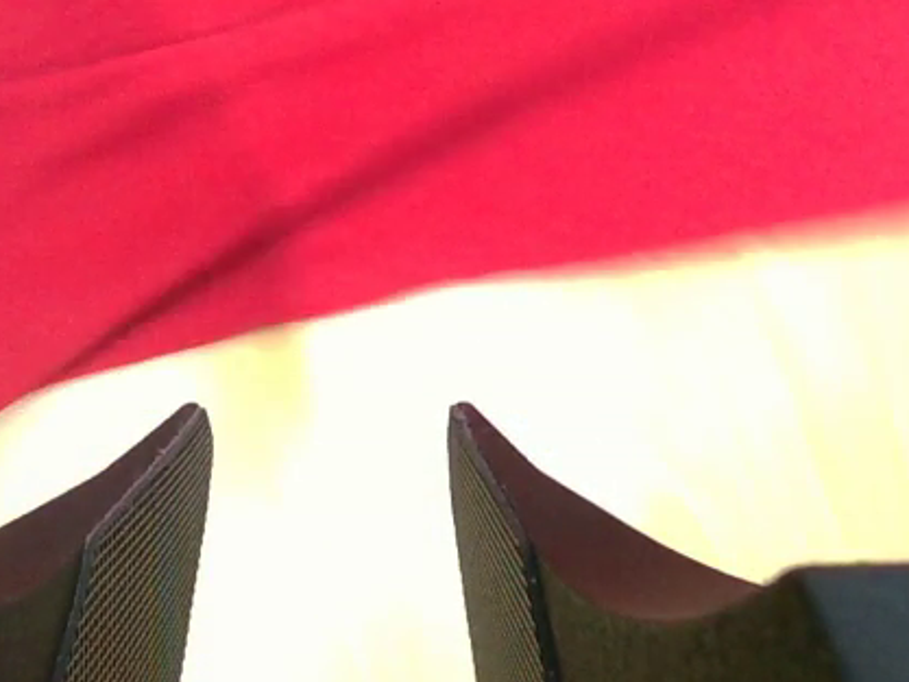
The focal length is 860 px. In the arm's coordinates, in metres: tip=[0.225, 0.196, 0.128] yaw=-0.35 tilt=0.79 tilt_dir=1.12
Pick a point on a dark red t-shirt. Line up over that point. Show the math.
Dark red t-shirt: at (310, 66)
Where the gripper would land: (300, 342)
Gap right in the picture ≈ 0.003 m
Gap up in the picture ≈ 0.082 m
Picture right, in the arm's axes = (cos(yaw), sin(yaw)) = (cos(-0.35), sin(-0.35)) = (0.939, -0.343)
Picture up, in the arm's axes = (-sin(yaw), cos(yaw)) = (0.343, 0.939)
Move = gap right × picture right + gap up × picture up = 0.003 × (0.939, -0.343) + 0.082 × (0.343, 0.939) = (0.031, 0.076) m
New position = tip + move = (0.225, 0.196) + (0.031, 0.076) = (0.256, 0.272) m
Distance to move = √(0.031² + 0.076²) = 0.082 m
Lined up before moving (within 0.02 m)? 0.082 ≥ 0.02, so no
